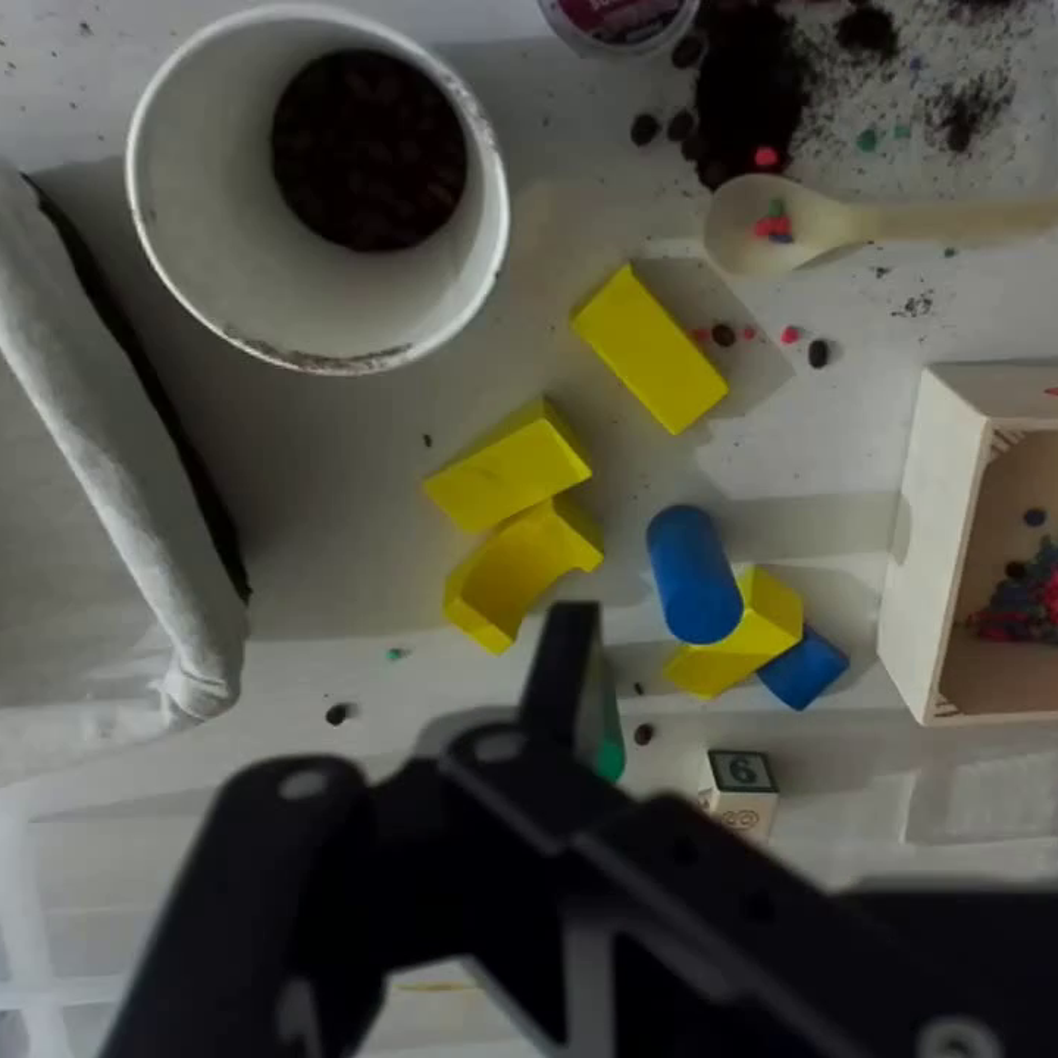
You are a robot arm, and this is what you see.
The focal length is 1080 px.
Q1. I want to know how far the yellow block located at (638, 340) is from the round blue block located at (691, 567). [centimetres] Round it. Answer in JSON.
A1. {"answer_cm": 8}

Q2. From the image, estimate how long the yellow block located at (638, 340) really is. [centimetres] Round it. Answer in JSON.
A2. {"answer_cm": 6}

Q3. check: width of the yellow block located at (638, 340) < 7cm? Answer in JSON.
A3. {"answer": true}

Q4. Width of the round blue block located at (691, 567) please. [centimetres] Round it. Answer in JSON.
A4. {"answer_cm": 3}

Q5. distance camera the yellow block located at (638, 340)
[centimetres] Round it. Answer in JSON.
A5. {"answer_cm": 39}

